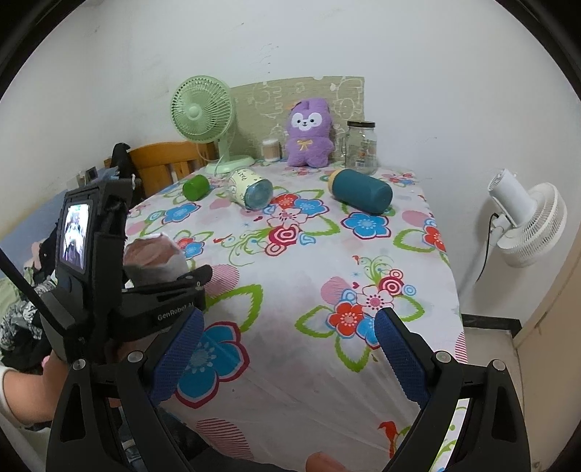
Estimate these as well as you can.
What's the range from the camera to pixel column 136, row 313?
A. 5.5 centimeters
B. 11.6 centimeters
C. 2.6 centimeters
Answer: B. 11.6 centimeters
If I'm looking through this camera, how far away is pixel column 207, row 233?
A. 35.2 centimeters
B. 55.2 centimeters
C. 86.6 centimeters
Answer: A. 35.2 centimeters
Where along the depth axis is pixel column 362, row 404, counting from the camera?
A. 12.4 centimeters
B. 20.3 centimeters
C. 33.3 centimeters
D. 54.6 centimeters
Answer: A. 12.4 centimeters
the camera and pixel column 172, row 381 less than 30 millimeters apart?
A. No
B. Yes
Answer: A. No
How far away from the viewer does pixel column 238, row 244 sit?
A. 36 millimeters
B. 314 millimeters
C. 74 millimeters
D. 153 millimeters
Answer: B. 314 millimeters
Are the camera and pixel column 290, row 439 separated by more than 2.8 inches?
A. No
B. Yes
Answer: B. Yes
